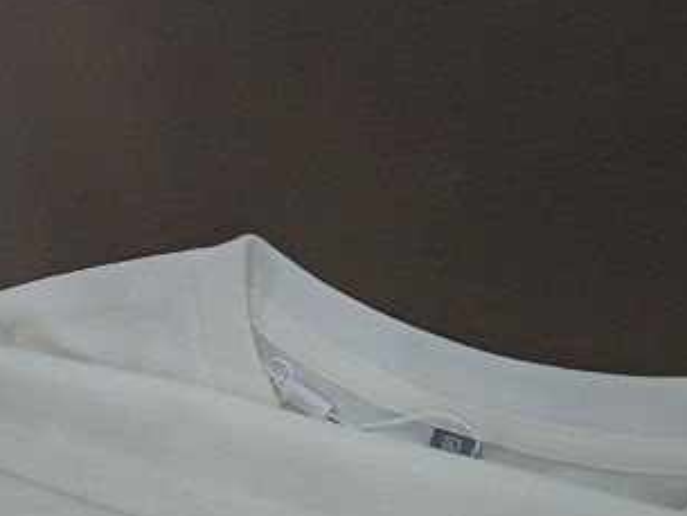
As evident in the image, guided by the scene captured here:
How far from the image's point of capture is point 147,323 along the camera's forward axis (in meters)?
0.369

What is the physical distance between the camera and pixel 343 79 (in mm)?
347

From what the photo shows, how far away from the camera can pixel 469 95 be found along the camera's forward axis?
0.335 meters

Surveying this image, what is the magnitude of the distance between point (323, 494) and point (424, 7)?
0.163 meters

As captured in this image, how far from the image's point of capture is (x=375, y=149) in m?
0.345

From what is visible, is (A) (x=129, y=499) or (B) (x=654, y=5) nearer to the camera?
(B) (x=654, y=5)

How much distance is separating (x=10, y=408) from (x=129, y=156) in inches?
4.29

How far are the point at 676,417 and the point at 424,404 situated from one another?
2.93 inches

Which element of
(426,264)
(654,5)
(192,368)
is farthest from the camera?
(192,368)

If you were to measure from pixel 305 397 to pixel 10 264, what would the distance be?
127mm

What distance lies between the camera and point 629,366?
325 millimetres

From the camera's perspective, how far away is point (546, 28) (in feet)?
1.074

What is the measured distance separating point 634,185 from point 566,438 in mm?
79

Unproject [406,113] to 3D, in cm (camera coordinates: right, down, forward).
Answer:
(2.0, -4.6, 34.1)

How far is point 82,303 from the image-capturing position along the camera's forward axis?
0.377m

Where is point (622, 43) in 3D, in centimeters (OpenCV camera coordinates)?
(8.1, -6.3, 32.1)

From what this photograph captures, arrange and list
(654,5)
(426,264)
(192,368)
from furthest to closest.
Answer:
(192,368) → (426,264) → (654,5)

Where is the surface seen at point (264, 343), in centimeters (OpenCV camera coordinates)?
(-2.7, 3.0, 36.0)

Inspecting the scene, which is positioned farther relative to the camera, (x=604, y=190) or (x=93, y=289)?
(x=93, y=289)

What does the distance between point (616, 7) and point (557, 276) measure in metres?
0.081

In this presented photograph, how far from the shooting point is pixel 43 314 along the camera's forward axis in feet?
1.252

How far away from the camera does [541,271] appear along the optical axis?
33.1 cm

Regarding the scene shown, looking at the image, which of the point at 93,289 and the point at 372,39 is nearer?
the point at 372,39
